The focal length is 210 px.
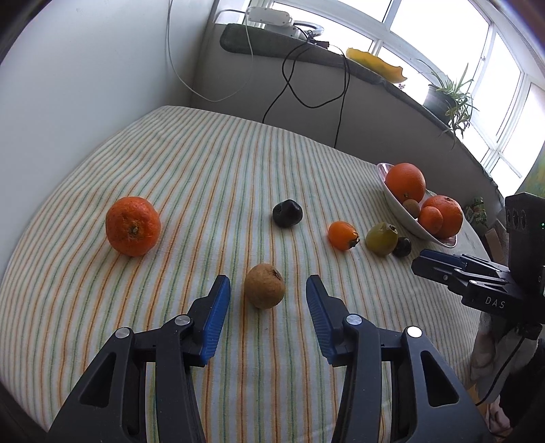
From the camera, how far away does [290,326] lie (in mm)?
120

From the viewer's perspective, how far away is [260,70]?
1.352ft

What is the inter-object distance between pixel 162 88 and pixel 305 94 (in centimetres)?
34.5

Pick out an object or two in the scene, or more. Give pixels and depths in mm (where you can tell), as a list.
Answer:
- potted plant [446,95]
- brown kiwi-like fruit [265,286]: 115 mm
- mandarin [133,225]: 106 mm
- sill [272,41]

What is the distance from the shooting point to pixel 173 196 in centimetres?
16.6

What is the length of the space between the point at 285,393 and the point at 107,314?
112 millimetres

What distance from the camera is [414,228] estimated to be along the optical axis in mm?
219

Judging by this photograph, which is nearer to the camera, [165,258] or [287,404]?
[287,404]

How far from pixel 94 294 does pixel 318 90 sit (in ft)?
1.89

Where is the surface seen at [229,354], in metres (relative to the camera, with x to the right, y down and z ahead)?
(-0.022, 0.071, 0.098)

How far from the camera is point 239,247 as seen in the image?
0.496 feet

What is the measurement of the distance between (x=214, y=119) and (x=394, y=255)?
322 mm

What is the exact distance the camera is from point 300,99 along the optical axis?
0.47 m

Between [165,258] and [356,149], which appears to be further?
[356,149]

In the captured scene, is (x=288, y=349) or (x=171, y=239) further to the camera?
(x=171, y=239)

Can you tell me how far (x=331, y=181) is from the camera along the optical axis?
0.26 m

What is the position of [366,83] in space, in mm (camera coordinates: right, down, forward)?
(259, -375, 414)

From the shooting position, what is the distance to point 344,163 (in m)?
0.32
